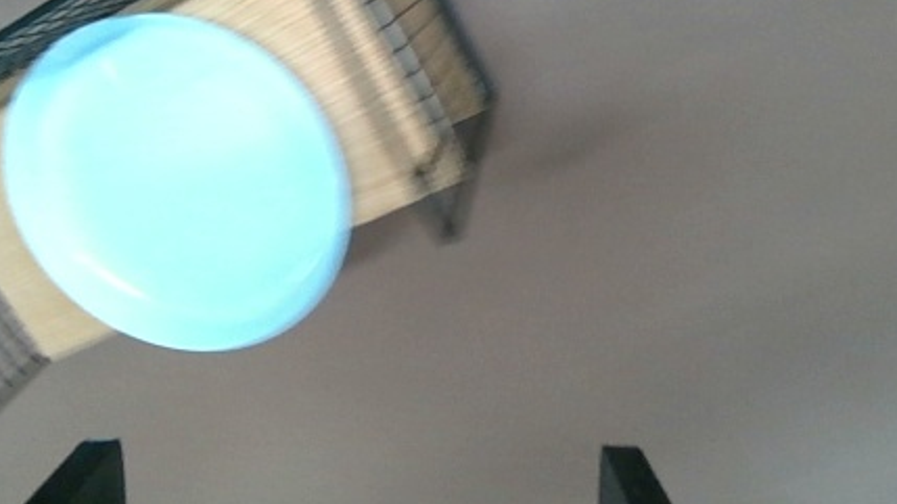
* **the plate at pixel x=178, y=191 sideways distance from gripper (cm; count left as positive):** 11.7
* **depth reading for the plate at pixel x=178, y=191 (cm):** 43.2
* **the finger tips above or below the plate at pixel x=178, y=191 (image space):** below
